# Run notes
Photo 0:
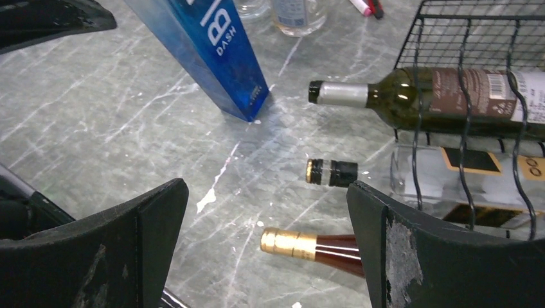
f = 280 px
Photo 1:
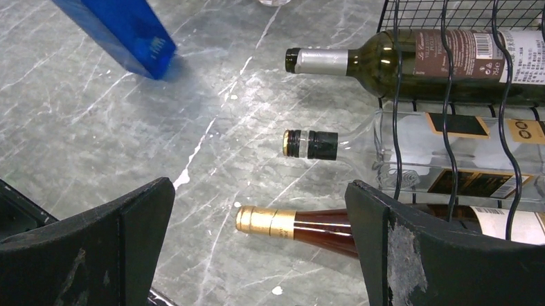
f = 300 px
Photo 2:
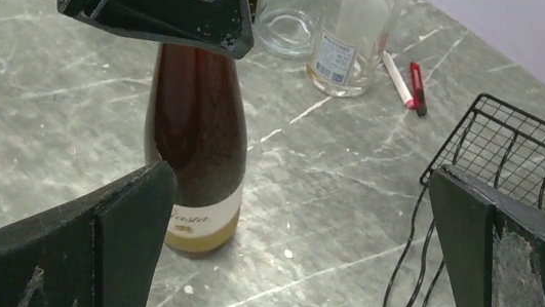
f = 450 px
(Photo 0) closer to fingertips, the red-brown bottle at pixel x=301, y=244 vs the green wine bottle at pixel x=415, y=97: the red-brown bottle
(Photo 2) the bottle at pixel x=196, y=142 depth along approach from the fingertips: 8.9 cm
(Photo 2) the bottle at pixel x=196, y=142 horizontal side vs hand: left
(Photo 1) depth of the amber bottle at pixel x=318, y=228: 29.1 cm
